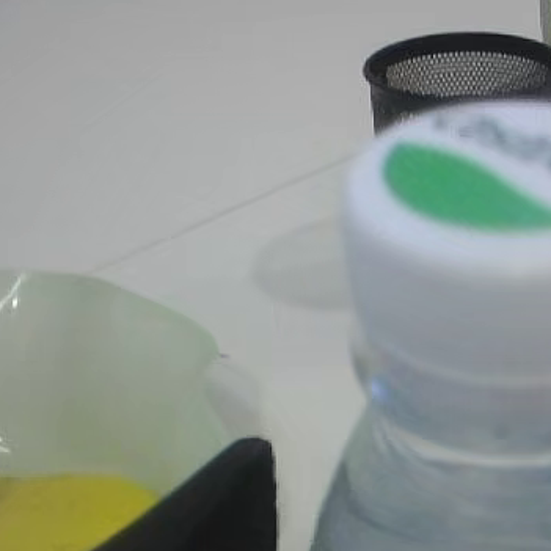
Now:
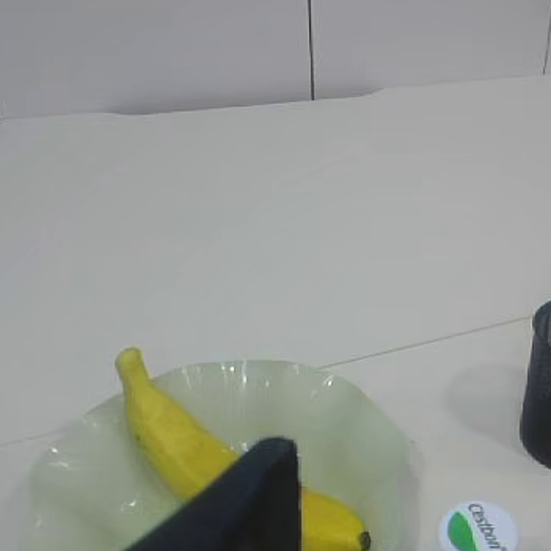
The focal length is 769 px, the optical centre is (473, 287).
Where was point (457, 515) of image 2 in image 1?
[411, 152]
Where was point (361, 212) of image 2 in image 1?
[47, 104]
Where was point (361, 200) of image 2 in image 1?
[43, 91]
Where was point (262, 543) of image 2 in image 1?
on the gripper
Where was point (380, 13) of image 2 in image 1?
out of view
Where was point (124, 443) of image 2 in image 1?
out of view
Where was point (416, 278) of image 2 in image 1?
[159, 155]
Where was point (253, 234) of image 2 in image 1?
out of view
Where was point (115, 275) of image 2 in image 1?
out of view
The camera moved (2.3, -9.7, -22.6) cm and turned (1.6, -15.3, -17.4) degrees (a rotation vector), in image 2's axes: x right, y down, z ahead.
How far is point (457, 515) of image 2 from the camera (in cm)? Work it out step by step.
Same point in image 1: (411, 152)
Lens distortion: small
Corrected for the turn = (411, 152) rotated by (-1.6, 15.3, 17.4) degrees = (656, 190)
Parallax in y = 190 - 515 = -325 px
Pixels from centre = 190 - 287 = -97 px
Depth = (focal length * move down - pixels from centre * move ahead) / parallax = (769 * (-9.7) - (-97) * (-22.6)) / (-325) = (-7459.3 - 2192.2) / (-325) = -9651.5 / (-325) = 29.7 cm
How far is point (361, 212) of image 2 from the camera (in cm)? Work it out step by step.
Same point in image 1: (47, 104)
Lens distortion: small
Corrected for the turn = (47, 104) rotated by (-1.6, 15.3, 17.4) degrees = (346, 64)
Parallax in y = 64 - 212 = -148 px
Pixels from centre = 64 - 287 = -223 px
Depth = (focal length * move down - pixels from centre * move ahead) / parallax = (769 * (-9.7) - (-223) * (-22.6)) / (-148) = (-7459.3 - 5039.8) / (-148) = -12499.1 / (-148) = 84.5 cm
